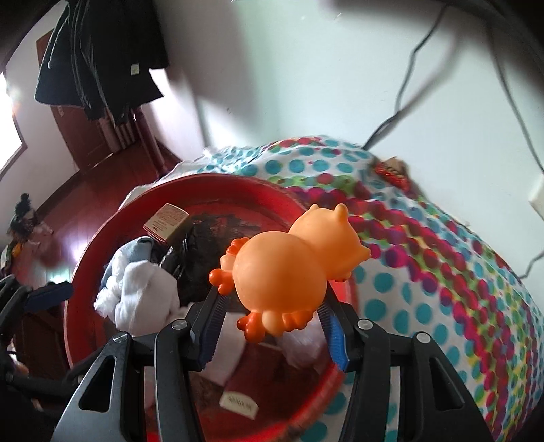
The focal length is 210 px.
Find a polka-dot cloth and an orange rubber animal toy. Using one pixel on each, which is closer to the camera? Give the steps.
Polka-dot cloth: at (431, 276), depth ≈ 19.4 cm
Orange rubber animal toy: at (280, 273), depth ≈ 8.5 cm
Comparison: 8.5 < 19.4
Closer to the camera: orange rubber animal toy
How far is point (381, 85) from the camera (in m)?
0.228
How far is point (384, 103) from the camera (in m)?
0.246
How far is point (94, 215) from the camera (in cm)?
122.1
